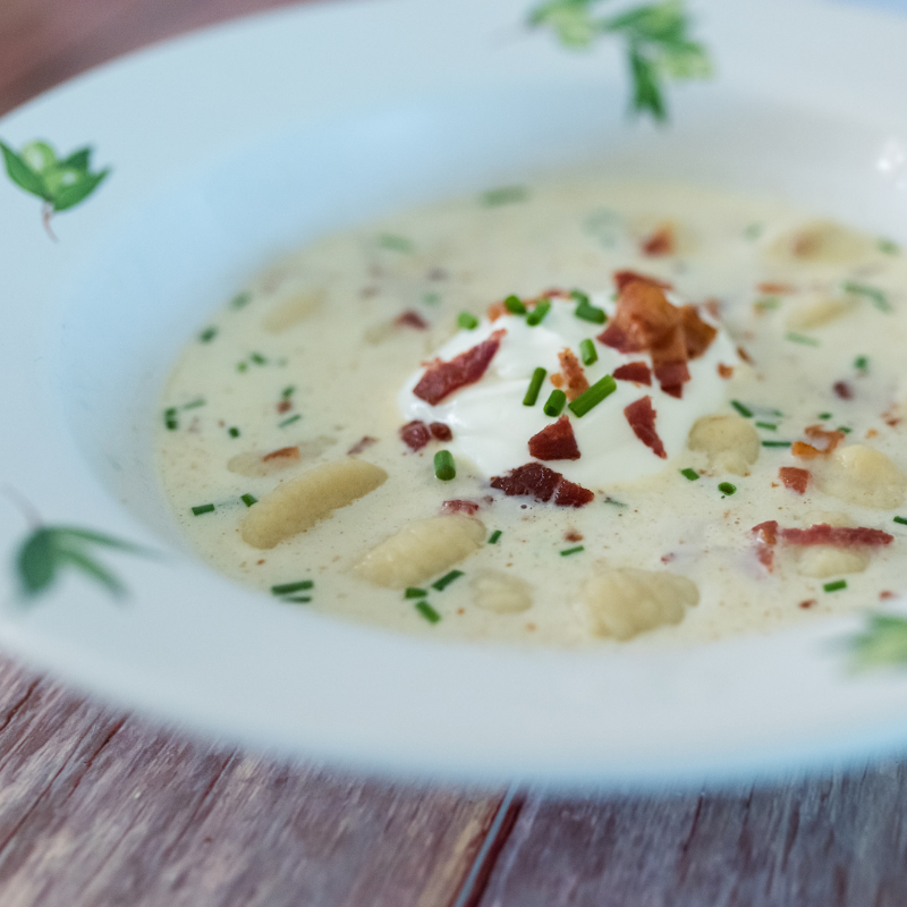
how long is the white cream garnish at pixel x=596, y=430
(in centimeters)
5.6 centimeters
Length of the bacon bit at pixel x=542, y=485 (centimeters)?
1.7 centimeters
